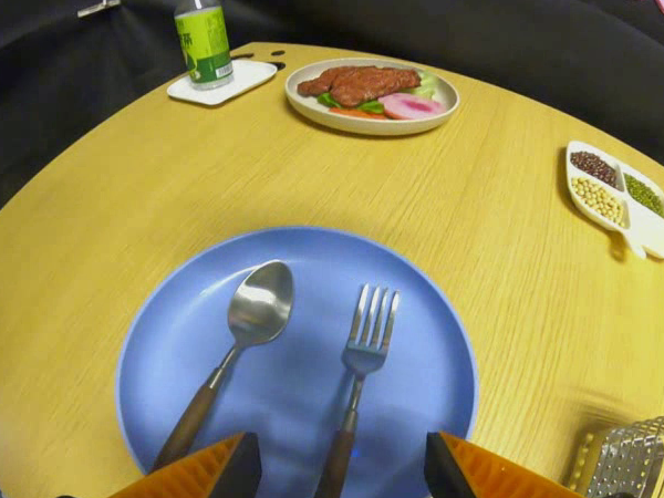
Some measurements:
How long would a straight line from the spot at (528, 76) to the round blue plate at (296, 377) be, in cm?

61 centimetres

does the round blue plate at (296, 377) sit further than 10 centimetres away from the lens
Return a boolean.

True

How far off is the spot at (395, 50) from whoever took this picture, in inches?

22 inches

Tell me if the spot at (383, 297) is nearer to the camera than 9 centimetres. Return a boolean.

False

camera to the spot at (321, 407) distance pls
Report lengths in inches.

7 inches

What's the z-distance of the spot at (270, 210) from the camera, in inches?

11 inches

